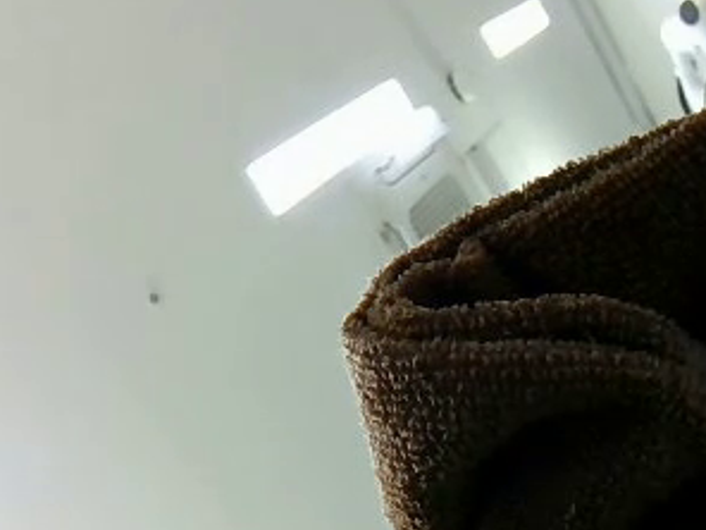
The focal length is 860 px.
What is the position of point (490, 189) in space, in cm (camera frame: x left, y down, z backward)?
(-59.0, -33.0, -372.1)

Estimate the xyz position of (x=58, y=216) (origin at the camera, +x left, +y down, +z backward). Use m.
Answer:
(0.711, -0.124, -2.011)

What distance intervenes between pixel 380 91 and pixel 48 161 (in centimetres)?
157.8

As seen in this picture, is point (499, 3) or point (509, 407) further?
point (499, 3)

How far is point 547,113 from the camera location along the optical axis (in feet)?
14.86

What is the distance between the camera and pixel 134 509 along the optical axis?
1893mm

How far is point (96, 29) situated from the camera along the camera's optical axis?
2.30 meters

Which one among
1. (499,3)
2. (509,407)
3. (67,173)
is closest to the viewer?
(509,407)

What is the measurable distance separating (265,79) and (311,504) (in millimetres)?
1361

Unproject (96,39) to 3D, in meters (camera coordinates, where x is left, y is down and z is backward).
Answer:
(0.715, -0.626, -2.284)

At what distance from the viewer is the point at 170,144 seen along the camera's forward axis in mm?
2375

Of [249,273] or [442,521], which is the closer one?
[442,521]

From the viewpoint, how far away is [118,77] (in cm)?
230.0

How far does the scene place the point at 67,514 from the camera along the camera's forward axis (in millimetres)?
1768

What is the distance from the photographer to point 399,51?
3.54 metres

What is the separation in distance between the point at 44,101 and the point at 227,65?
2.402 ft

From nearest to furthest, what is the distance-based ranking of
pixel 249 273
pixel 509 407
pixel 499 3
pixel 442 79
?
pixel 509 407, pixel 249 273, pixel 442 79, pixel 499 3

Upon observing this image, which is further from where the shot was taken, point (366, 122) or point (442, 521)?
point (366, 122)

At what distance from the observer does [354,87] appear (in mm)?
3178

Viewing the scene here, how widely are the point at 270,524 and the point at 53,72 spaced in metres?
1.30

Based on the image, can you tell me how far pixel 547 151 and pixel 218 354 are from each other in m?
2.61

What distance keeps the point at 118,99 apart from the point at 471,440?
7.590 ft

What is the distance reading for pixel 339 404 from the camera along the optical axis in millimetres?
2524
